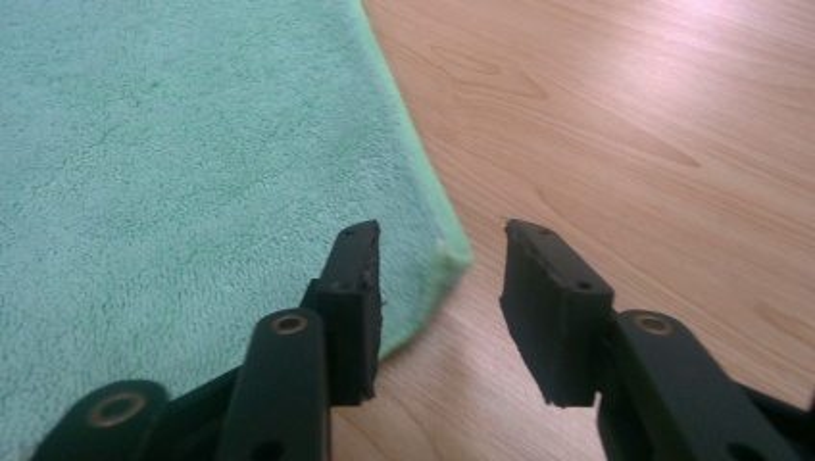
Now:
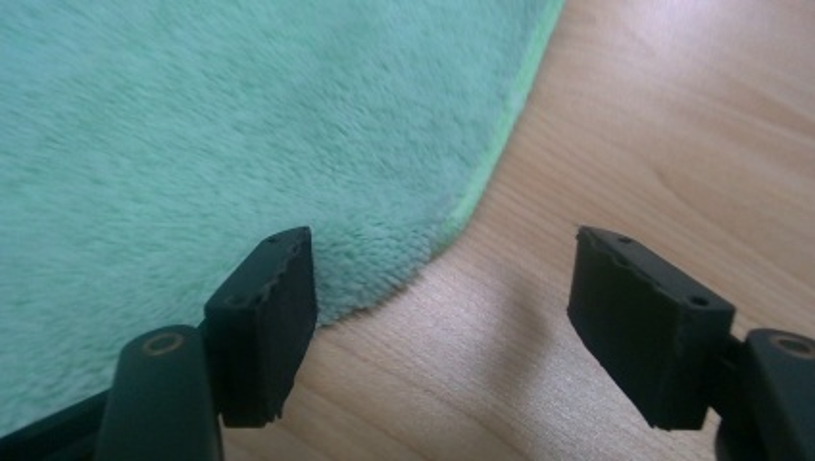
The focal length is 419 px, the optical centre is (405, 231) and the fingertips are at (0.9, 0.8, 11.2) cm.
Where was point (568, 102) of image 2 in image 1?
[469, 136]
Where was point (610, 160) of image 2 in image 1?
[498, 181]
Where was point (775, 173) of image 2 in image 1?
[637, 190]
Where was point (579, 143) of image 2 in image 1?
[473, 168]
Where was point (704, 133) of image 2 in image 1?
[576, 158]
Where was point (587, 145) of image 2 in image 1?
[480, 169]
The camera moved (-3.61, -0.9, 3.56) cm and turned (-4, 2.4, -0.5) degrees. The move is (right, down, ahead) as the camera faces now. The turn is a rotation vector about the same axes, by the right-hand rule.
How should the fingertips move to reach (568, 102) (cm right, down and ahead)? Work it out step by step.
Same point in image 1: (469, 136)
Lens distortion: small
With the camera's turn undone = (469, 136) rotated by (4, -2.4, 0.5) degrees = (453, 106)
Parallax in x = 453 - 568 = -115 px
Pixels from centre = 453 - 405 = 48 px
Depth = (focal length × move right - pixels from centre × move ahead) / parallax = (419 × (-3.61) - 48 × 3.56) / (-115) = (-1512.59 - 170.88) / (-115) = -1683.47 / (-115) = 14.6 cm
Right of the camera = (x - centre x) × depth / focal length = (568 - 405) × 14.6 / 419 = 5.7 cm
Down from the camera = (y - centre y) × depth / focal length = (102 - 231) × 14.6 / 419 = -4.5 cm
From the fingertips = (right, down, depth) - fingertips = (5.7, -4.5, 14.6) - (0.9, 0.8, 11.2) = (4.8, -5.3, 3.4) cm
Between the fingers? no
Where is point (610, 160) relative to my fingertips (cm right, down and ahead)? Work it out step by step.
Same point in image 1: (498, 181)
Lens distortion: small
With the camera's turn undone = (498, 181) rotated by (4, -2.4, 0.5) degrees = (481, 152)
Parallax in x = 481 - 610 = -129 px
Pixels from centre = 481 - 405 = 76 px
Depth = (focal length × move right - pixels from centre × move ahead) / parallax = (419 × (-3.61) - 76 × 3.56) / (-129) = (-1512.59 - 270.56) / (-129) = -1783.15 / (-129) = 13.8 cm
Right of the camera = (x - centre x) × depth / focal length = (610 - 405) × 13.8 / 419 = 6.8 cm
Down from the camera = (y - centre y) × depth / focal length = (160 - 231) × 13.8 / 419 = -2.3 cm
From the fingertips = (right, down, depth) - fingertips = (6.8, -2.3, 13.8) - (0.9, 0.8, 11.2) = (5.9, -3.1, 2.6) cm
Between the fingers? no
